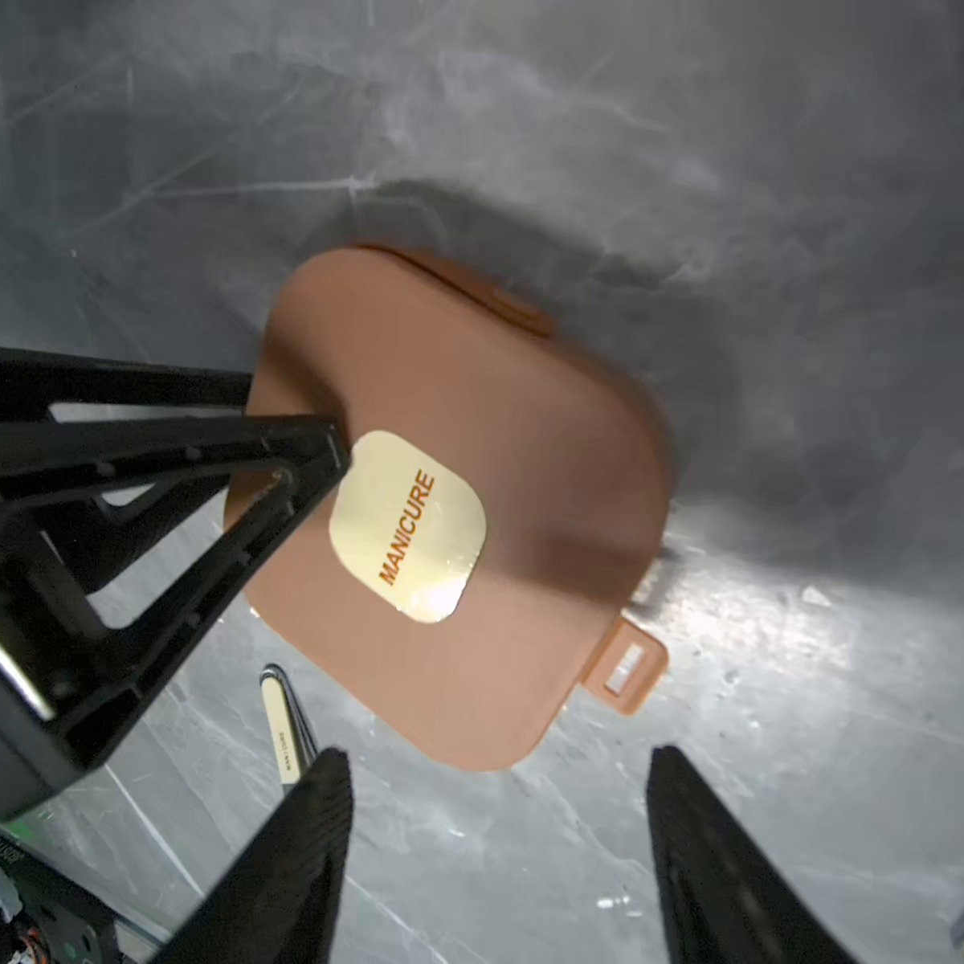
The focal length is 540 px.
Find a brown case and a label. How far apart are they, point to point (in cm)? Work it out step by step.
Brown case: at (398, 346), depth ~ 12.3 cm
Label: at (408, 516), depth ~ 13.1 cm
Offset in the image plane ~ 3.7 cm
Depth offset = 13.1 - 12.3 = 0.8 cm
Total distance = sqrt(offset in the image plane**2 + depth offset**2) = sqrt(3.7**2 + 0.8**2) = 3.8 cm
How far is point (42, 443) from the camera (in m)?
0.100
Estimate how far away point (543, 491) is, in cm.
11.6
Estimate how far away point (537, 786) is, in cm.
16.7
